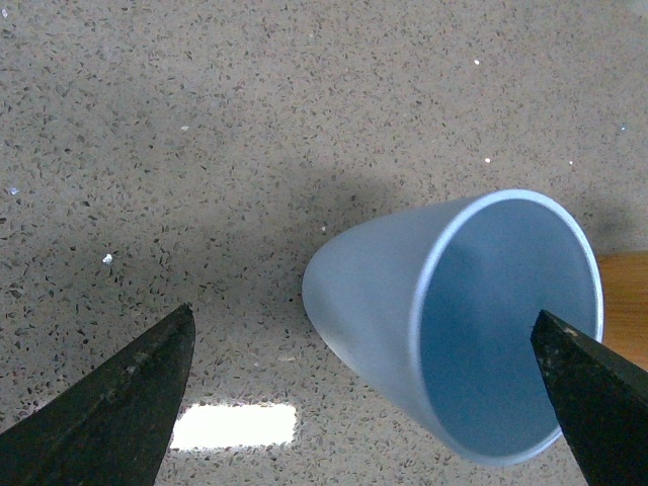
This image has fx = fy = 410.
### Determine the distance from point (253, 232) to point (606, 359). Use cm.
They're about 14.9 cm apart.

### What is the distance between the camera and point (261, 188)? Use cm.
Estimated at 19.9 cm.

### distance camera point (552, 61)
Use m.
Depth: 0.309 m.

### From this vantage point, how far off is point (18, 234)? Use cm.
The camera is 15.5 cm from point (18, 234).

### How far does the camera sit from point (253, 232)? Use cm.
I'd estimate 19.5 cm.

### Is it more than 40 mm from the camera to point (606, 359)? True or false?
True.

